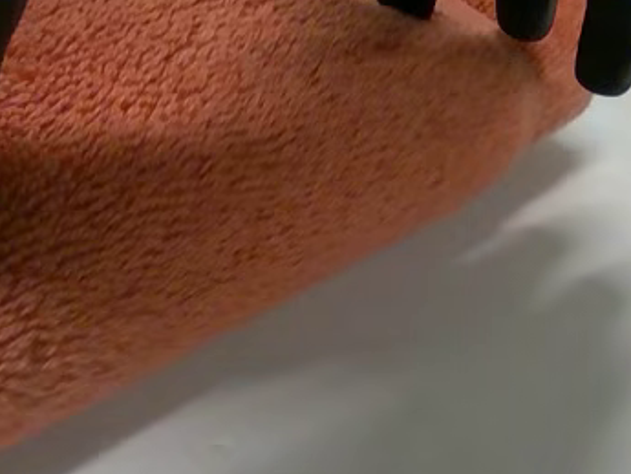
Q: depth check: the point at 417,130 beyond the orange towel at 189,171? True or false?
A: true
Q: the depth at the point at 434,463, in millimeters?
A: 129
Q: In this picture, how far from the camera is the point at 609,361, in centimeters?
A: 16.3
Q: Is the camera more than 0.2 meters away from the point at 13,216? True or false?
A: false
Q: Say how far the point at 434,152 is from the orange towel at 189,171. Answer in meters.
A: 0.055
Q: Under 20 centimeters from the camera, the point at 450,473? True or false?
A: true
